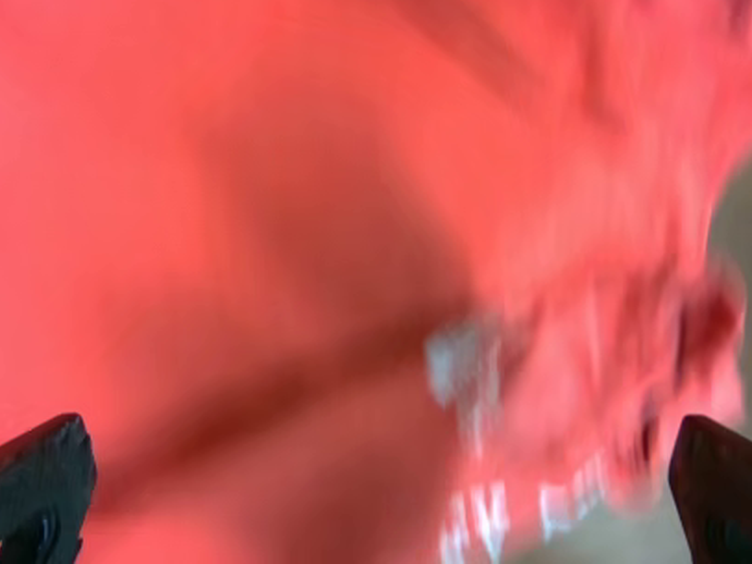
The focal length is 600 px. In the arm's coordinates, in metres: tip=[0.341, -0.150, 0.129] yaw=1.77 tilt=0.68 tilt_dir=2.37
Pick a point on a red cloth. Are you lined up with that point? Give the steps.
Red cloth: at (228, 139)
Where the gripper would land if lowered vertically: (162, 296)
Error right in the image ≈ 0.023 m
Error up in the image ≈ 0.055 m
Image right, in the arm's axes = (cos(yaw), sin(yaw)) = (cos(1.77), sin(1.77)) = (-0.198, 0.980)
Image up, in the arm's axes = (-sin(yaw), cos(yaw)) = (-0.980, -0.198)
Move = error right × image right + error up × image up = 0.023 × (-0.198, 0.980) + 0.055 × (-0.980, -0.198) = (-0.058, 0.012) m
Goal = tip + move = (0.341, -0.150) + (-0.058, 0.012) = (0.283, -0.138) m
Distance to move = √((-0.058)² + 0.012²) = 0.059 m
Lined up (within 0.02 m)? 0.059 ≥ 0.02, so no
